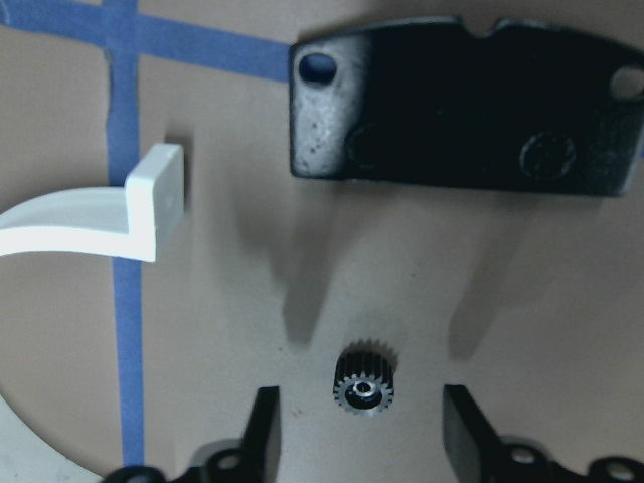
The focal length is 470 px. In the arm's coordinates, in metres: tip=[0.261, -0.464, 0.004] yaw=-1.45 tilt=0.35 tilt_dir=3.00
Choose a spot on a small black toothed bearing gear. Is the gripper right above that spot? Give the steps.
Small black toothed bearing gear: pixel (363, 384)
Spot straight below the gripper: (361, 396)
Offset right in the picture ≈ 0.001 m
Offset up in the picture ≈ 0.003 m
Picture right, in the arm's axes = (cos(yaw), sin(yaw)) = (cos(-1.45), sin(-1.45)) = (0.121, -0.993)
Picture up, in the arm's axes = (-sin(yaw), cos(yaw)) = (0.993, 0.121)
Move = offset right * picture right + offset up * picture up = 0.001 * (0.121, -0.993) + 0.003 * (0.993, 0.121) = (0.003, -0.001) m
Target = tip + move = (0.261, -0.464) + (0.003, -0.001) = (0.264, -0.465) m
Distance to move = sqrt(0.003^2 + (-0.001)^2) = 0.003 m
Lined up (within 0.02 m)? 0.003 < 0.02, so yes
